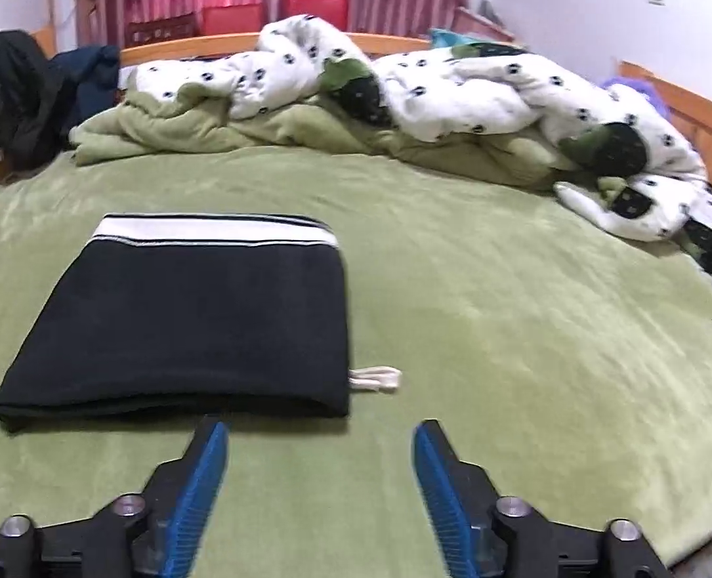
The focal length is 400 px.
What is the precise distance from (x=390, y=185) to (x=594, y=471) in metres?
0.56

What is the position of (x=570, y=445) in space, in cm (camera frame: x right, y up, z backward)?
(19.1, -13.1, -29.9)

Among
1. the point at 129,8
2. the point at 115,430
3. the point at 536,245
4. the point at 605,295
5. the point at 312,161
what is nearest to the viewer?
the point at 115,430

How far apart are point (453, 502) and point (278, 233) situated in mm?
391

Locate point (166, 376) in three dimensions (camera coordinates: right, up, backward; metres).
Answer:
(-0.142, -0.064, -0.276)

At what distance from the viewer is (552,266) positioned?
1.787ft

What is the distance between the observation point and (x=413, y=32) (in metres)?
2.14

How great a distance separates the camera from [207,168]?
73.5cm

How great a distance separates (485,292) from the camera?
18.62 inches

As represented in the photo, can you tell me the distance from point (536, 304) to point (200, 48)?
105.9 centimetres

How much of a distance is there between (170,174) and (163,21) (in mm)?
1876

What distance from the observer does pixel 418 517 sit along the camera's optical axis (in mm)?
247

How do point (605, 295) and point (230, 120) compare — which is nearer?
point (605, 295)

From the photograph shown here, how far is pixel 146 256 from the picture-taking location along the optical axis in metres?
0.40

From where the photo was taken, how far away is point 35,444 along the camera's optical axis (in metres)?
0.24

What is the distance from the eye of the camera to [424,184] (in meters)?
0.73

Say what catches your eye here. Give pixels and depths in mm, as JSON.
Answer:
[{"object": "pants", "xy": [188, 324], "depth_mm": 329}, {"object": "white drawstring", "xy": [378, 380], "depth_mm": 338}]

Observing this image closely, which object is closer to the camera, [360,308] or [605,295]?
[360,308]
